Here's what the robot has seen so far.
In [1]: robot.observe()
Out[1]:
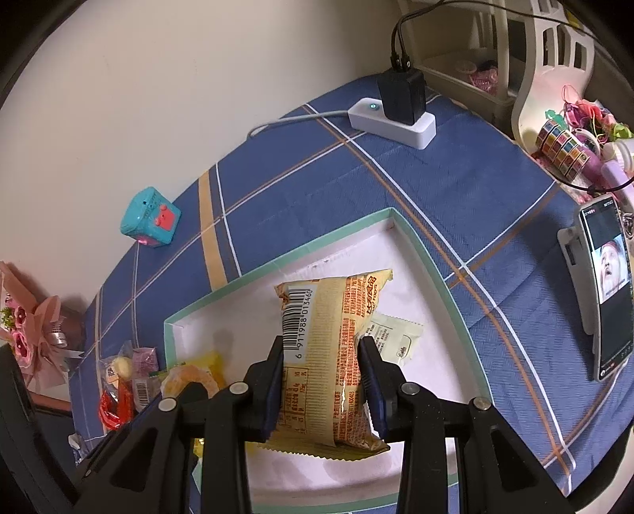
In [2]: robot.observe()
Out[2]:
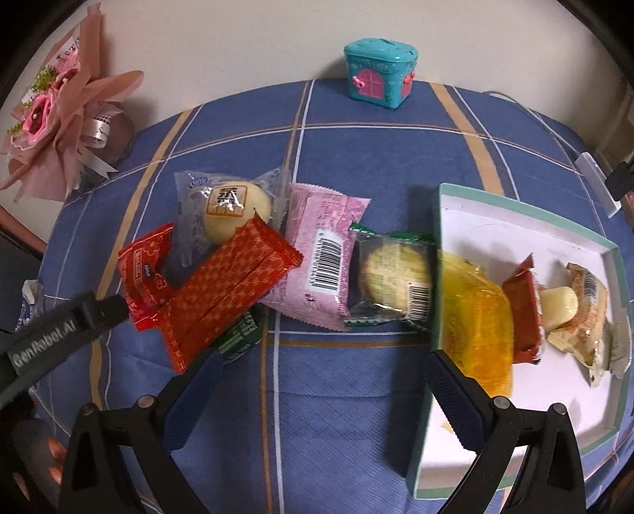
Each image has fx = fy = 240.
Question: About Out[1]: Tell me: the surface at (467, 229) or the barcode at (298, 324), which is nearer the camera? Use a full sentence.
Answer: In the comparison between the surface at (467, 229) and the barcode at (298, 324), the closer to the camera is the barcode at (298, 324).

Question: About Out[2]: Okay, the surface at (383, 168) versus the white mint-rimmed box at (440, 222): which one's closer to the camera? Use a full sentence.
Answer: Of the white mint-rimmed box at (440, 222) and the surface at (383, 168), the one nearer the lens is the white mint-rimmed box at (440, 222).

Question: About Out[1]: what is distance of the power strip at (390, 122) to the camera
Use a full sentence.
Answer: The distance from the camera to the power strip at (390, 122) is 24.7 cm.

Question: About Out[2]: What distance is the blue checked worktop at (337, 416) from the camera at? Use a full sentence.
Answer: The camera sees the blue checked worktop at (337, 416) at a depth of 15.1 cm.

